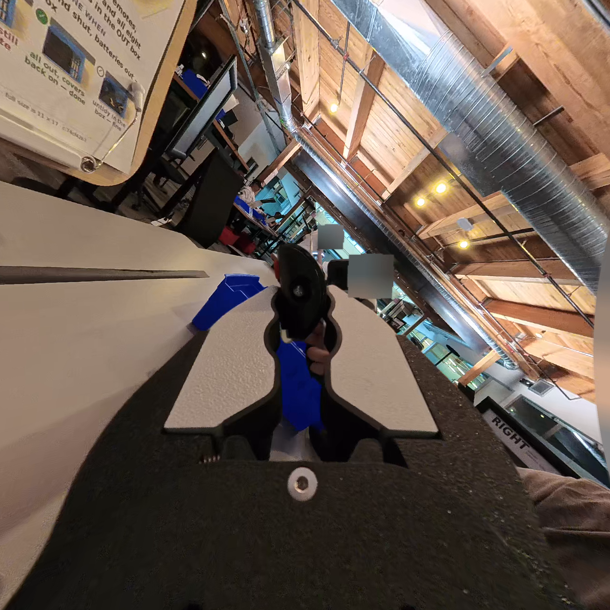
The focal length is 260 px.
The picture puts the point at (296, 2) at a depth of 2.89 m.
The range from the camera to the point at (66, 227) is 0.36 m.
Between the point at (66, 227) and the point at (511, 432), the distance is 1.08 m.
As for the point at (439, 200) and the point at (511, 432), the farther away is the point at (439, 200).
